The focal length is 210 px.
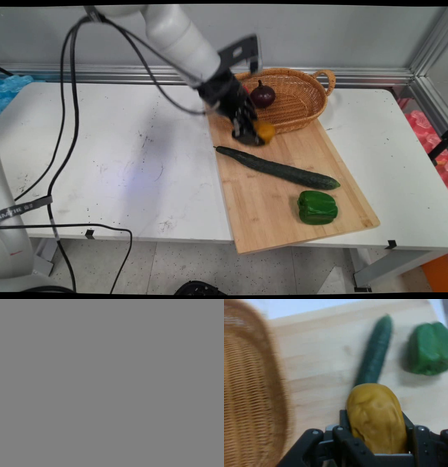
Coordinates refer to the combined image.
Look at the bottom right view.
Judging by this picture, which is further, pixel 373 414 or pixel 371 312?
pixel 371 312

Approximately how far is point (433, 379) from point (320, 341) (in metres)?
0.21

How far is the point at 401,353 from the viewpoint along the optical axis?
1.286ft

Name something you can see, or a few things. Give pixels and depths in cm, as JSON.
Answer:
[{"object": "bare board", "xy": [318, 359], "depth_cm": 38.9}, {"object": "cucumber", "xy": [374, 356], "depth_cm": 35.4}, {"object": "yellow vegetable", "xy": [376, 416], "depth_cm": 14.2}]

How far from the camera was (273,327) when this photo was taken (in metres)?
0.41

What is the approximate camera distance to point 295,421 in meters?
0.36

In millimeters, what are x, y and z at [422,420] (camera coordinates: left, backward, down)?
(-145, -356, 63)

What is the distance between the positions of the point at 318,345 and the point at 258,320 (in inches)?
4.32

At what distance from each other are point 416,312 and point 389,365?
0.394 feet

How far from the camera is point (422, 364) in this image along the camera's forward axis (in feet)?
1.11

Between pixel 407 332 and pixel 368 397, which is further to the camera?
pixel 407 332

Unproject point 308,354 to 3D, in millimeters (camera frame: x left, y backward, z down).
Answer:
(51, -392, -52)

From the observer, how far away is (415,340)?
34.7 centimetres

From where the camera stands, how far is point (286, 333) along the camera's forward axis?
1.334 ft

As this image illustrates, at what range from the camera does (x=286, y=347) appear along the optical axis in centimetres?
39.9

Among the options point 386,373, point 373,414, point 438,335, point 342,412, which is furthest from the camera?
point 386,373

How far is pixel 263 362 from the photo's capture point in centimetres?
37.4

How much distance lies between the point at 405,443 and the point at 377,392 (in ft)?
0.13
